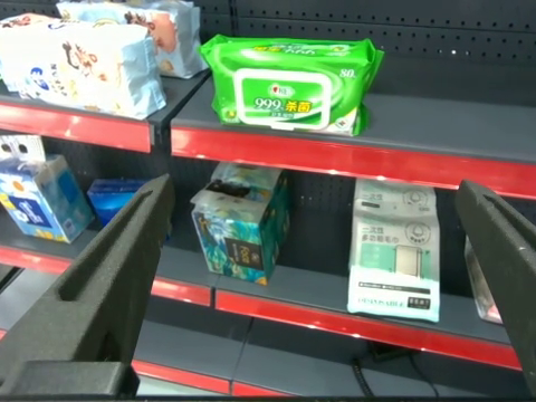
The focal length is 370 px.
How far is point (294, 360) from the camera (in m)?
0.96
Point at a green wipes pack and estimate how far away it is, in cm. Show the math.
Position in the image: (290, 83)
Opposite edges: (214, 84), (369, 87)
Span in pixels = sqrt((369 - 214)^2 + (87 - 84)^2) = 155 px
True span: about 18.1 cm
Depth = focal length * true span / span in pixels = 370 * 18.1 / 155 = 43.2 cm
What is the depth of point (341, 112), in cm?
43.8
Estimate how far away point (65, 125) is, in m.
0.51
